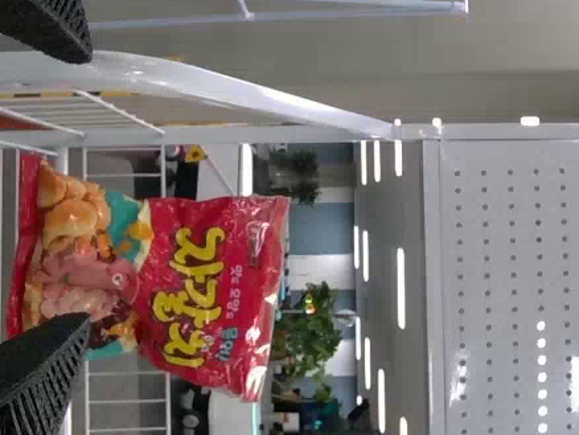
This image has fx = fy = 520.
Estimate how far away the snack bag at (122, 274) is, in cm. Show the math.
Physical size ≈ 20.8 cm
Edges: (17, 257), (275, 300)
Size in pixels = sqrt((275 - 17)^2 + (300 - 257)^2) = 262 px
Depth = focal length * physical size / size in pixels = 520 * 20.8 / 262 = 41.3 cm
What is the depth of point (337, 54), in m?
1.51
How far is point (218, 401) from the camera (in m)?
4.41
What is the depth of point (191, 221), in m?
0.44
